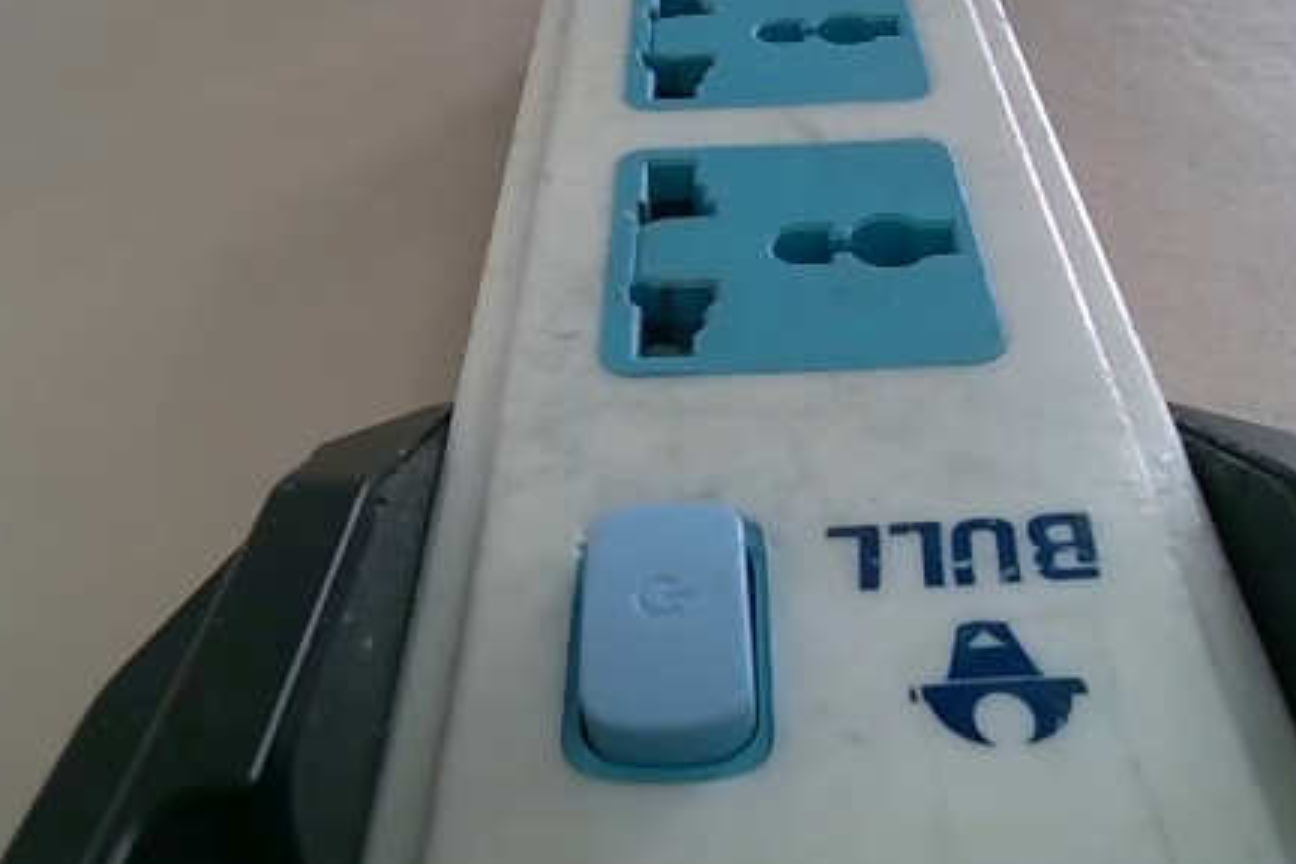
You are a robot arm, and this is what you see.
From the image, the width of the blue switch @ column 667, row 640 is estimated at 1 centimeter.
